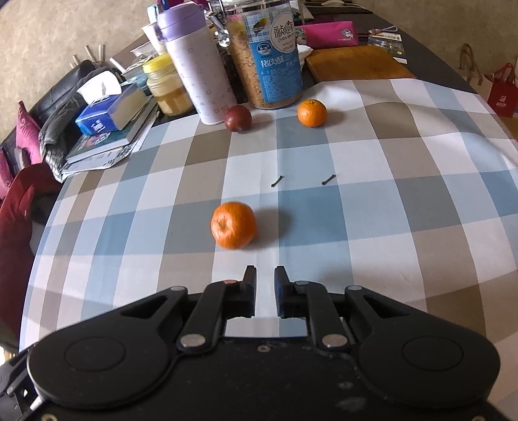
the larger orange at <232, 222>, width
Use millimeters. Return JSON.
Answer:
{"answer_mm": 41}
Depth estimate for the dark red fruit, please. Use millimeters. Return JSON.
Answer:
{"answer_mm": 299}
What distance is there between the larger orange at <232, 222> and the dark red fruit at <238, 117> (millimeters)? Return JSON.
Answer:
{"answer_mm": 163}
